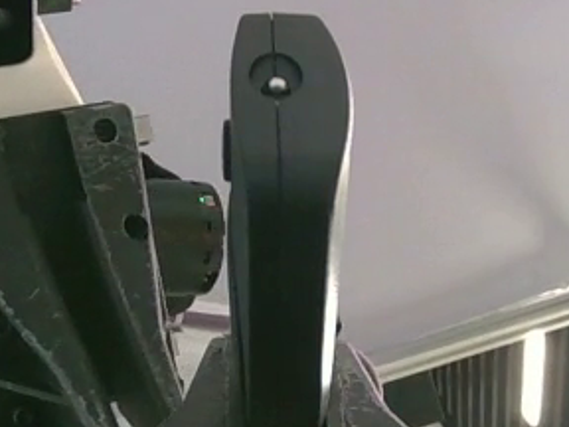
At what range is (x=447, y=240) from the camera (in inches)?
37.10

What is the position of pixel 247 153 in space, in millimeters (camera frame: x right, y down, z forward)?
(-4, -6, 81)

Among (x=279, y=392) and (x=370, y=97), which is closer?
(x=279, y=392)

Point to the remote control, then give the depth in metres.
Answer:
(289, 190), 0.080 metres

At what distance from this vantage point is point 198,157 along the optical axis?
789 millimetres

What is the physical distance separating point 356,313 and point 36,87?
0.738 m

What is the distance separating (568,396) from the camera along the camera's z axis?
11.257 ft

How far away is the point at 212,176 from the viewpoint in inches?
31.59

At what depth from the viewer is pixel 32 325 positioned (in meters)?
0.210

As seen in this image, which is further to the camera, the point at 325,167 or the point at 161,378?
the point at 161,378

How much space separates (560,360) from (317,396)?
3.623 m

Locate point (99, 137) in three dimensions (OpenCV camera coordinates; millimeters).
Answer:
(-58, -24, 244)

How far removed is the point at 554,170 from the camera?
943 millimetres

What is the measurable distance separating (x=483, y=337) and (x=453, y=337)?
1.58 inches

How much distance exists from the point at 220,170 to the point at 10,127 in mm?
567

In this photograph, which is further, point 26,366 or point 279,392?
point 26,366

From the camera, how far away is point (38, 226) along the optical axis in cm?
22.7

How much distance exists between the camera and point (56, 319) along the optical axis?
0.696ft
